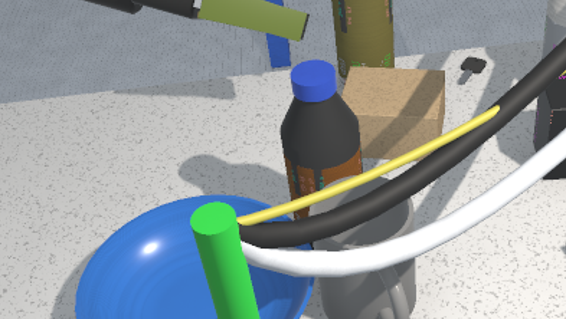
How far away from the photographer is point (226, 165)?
0.72 metres

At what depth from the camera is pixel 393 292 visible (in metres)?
0.50

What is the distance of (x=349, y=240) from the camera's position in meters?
0.59

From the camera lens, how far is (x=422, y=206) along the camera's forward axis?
2.131ft

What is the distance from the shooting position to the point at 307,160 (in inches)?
21.97

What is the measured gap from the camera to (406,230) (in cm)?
51.4
